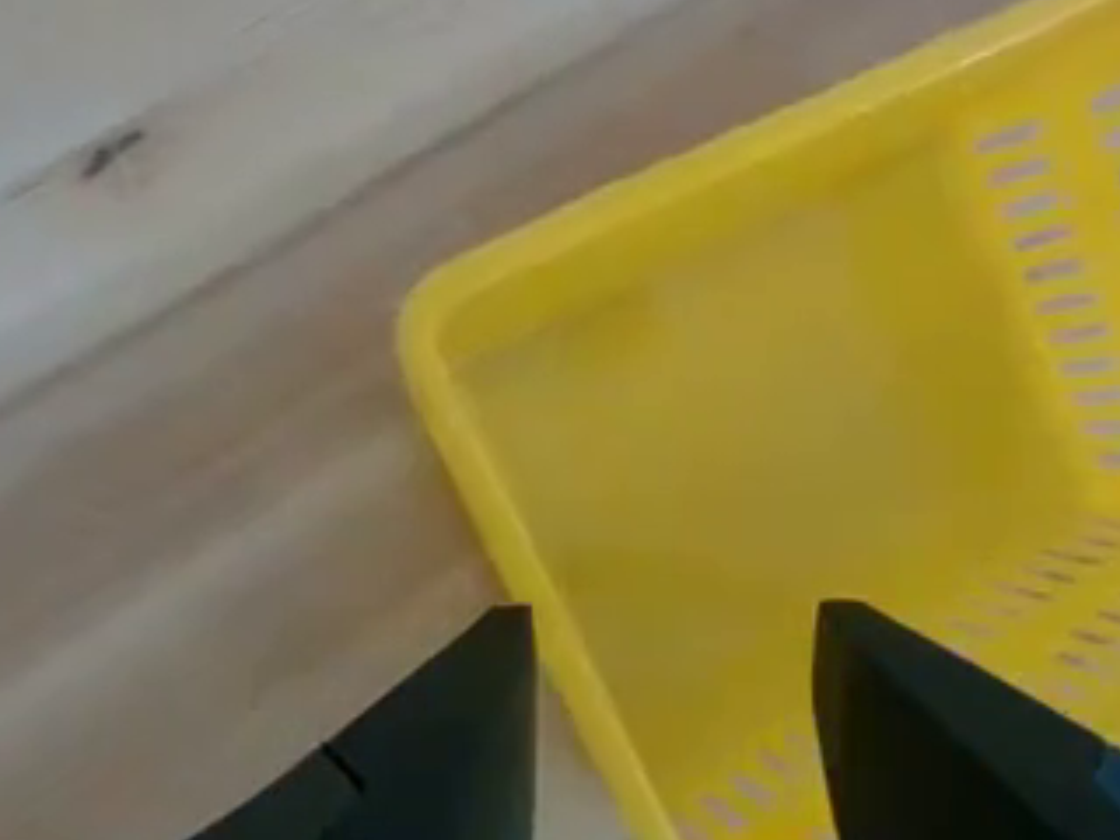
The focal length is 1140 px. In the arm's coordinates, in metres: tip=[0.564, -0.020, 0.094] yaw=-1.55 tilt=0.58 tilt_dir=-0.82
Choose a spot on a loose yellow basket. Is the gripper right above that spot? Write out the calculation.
Loose yellow basket: pixel (911, 449)
Spot straight below the gripper: (404, 586)
Gap right in the picture: about 0.105 m
Gap up in the picture: about 0.024 m
Picture right, in the arm's axes = (cos(yaw), sin(yaw)) = (cos(-1.55), sin(-1.55)) = (0.021, -1.000)
Picture up, in the arm's axes = (-sin(yaw), cos(yaw)) = (1.000, 0.021)
Move = gap right * picture right + gap up * picture up = 0.105 * (0.021, -1.000) + 0.024 * (1.000, 0.021) = (0.026, -0.104) m
New position = tip + move = (0.564, -0.020) + (0.026, -0.104) = (0.590, -0.124) m
Distance to move = sqrt(0.026^2 + (-0.104)^2) = 0.107 m
Lined up (within 0.02 m)? 0.107 >= 0.02, so no
